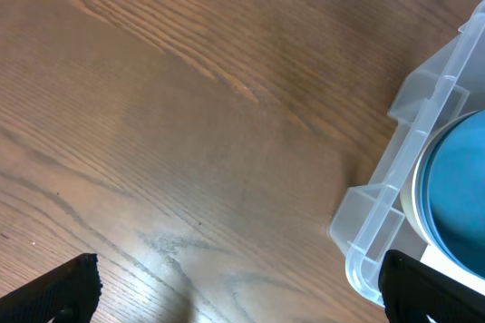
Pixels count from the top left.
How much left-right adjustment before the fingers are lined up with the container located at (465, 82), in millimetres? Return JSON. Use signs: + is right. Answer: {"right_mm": 288}
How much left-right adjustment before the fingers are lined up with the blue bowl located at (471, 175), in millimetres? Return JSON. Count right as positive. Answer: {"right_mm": 264}
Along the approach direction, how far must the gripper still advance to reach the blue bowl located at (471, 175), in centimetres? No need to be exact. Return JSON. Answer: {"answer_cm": 21}
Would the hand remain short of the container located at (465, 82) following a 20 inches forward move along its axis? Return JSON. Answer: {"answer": false}
